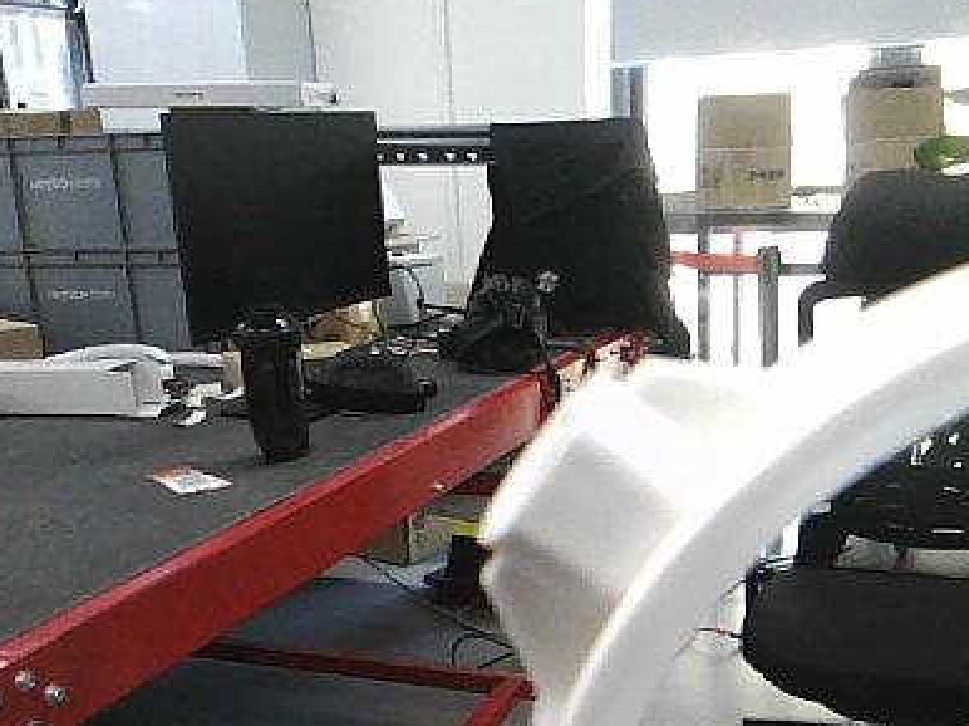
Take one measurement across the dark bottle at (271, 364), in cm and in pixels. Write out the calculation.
True size ≈ 20.4 cm
Opposite edges: (268, 306), (276, 459)
Size in pixels = √((276 − 268)² + (459 − 306)²) = 153 px
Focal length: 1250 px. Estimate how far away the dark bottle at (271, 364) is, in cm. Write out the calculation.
Distance = focal length × true size / size in pixels = 1250 × 20.4 / 153 = 166.7 cm
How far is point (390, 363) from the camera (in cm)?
202.0
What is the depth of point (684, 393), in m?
0.094
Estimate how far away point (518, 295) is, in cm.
222.5
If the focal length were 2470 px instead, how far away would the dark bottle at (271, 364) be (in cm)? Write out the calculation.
Distance = focal length × true size / size in pixels = 2470 × 20.4 / 153 = 329.3 cm
